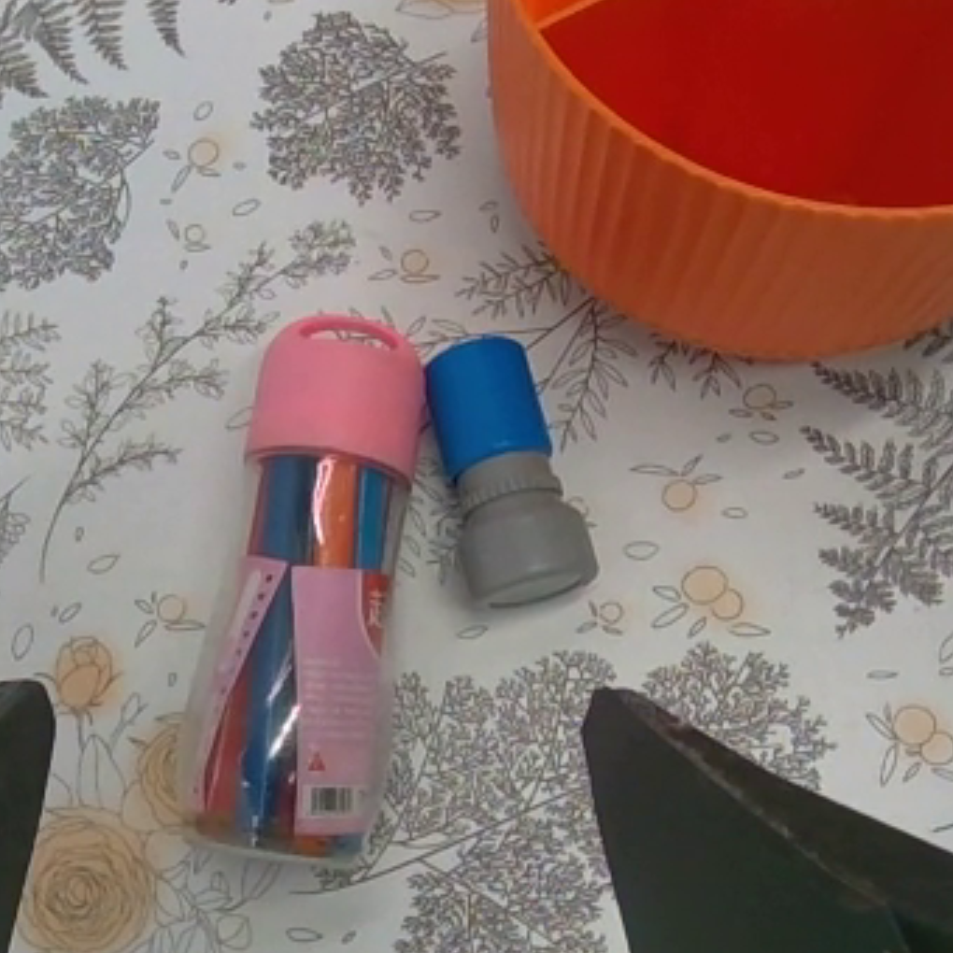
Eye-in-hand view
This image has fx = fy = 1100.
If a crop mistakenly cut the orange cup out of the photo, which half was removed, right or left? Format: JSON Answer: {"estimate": "right"}
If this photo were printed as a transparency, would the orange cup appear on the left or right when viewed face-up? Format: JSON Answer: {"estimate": "right"}
